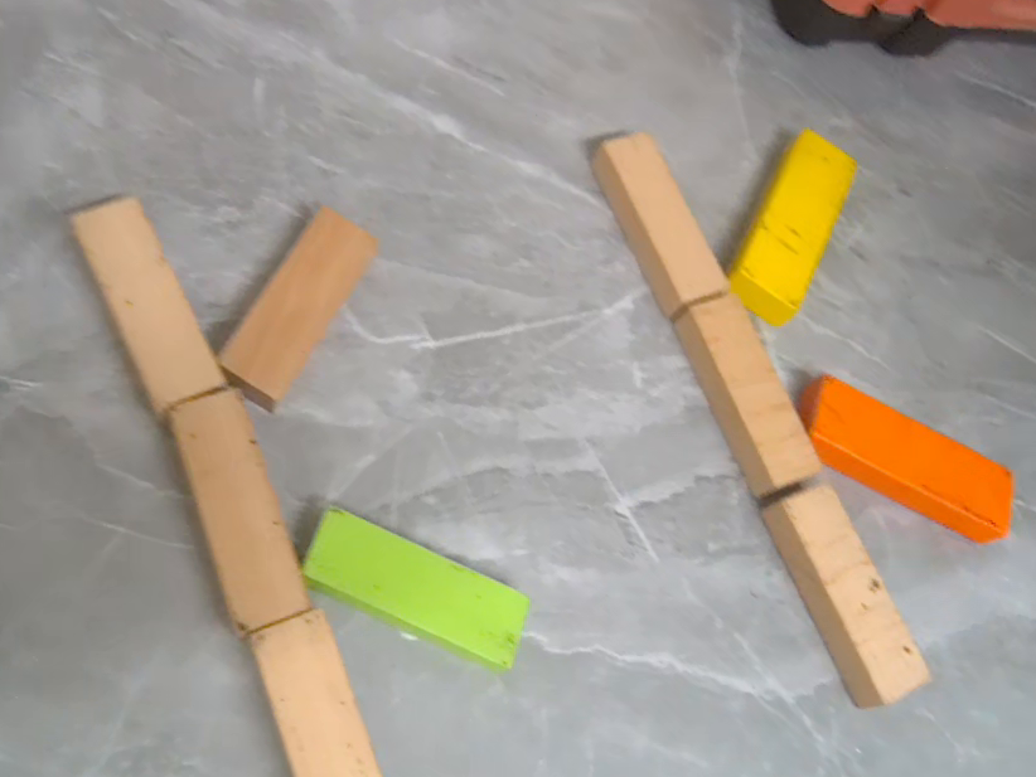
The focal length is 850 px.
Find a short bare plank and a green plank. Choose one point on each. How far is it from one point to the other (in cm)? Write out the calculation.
Short bare plank: pixel (298, 306), depth ≈ 30.5 cm
Green plank: pixel (415, 587), depth ≈ 28.1 cm
Difference across the image ≈ 10.0 cm
Depth difference = 30.5 - 28.1 = 2.4 cm
Distance = sqrt(difference across the image^2 + depth difference^2) = sqrt(10.0^2 + 2.4^2) = 10.3 cm
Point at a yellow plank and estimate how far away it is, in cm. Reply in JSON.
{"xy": [794, 223], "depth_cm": 37.0}
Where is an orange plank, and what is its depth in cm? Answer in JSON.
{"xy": [913, 459], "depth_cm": 34.3}
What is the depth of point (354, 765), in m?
0.26
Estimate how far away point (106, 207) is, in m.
0.30
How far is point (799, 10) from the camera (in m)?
0.41
